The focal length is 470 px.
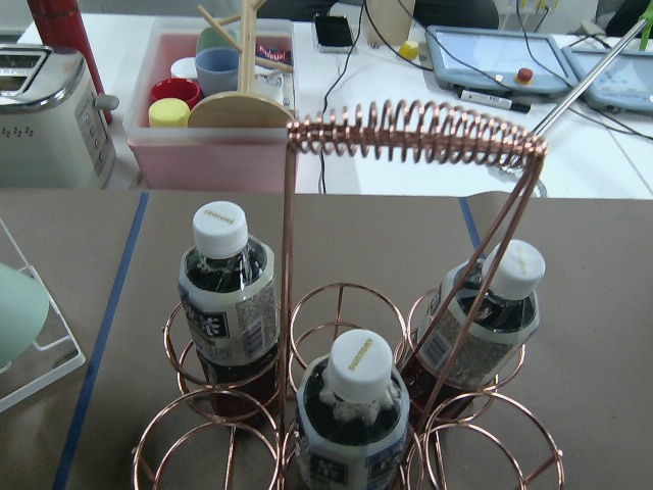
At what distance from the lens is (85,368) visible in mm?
434

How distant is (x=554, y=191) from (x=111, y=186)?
715mm

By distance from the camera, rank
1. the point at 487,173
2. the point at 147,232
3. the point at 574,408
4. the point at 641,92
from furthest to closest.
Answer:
the point at 641,92 → the point at 487,173 → the point at 147,232 → the point at 574,408

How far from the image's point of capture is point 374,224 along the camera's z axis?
0.578 meters

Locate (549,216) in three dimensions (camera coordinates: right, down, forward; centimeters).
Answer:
(28.4, -3.9, 60.6)

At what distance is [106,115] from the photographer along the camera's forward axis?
2.509ft

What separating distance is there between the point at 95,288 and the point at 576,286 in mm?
523

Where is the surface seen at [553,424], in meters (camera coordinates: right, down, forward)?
(0.205, 0.160, 0.430)

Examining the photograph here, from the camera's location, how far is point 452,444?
1.357 ft

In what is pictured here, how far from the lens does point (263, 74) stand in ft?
2.515

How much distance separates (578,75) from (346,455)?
103.5 centimetres

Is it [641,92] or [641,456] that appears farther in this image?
[641,92]

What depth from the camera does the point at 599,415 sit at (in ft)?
1.434

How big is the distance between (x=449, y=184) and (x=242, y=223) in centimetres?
58.7

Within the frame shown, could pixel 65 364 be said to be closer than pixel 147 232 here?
Yes

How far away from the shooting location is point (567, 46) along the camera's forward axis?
43.29 inches

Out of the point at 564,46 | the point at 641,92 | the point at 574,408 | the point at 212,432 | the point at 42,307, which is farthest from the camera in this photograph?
the point at 564,46

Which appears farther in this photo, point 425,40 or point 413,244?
point 425,40

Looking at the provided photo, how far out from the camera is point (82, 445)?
0.390 metres

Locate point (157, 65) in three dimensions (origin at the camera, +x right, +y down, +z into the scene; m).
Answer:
(-0.281, -0.301, 0.786)

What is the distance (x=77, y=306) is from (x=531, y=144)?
18.00 inches

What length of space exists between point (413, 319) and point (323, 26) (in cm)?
85.2

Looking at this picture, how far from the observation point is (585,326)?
19.69 inches
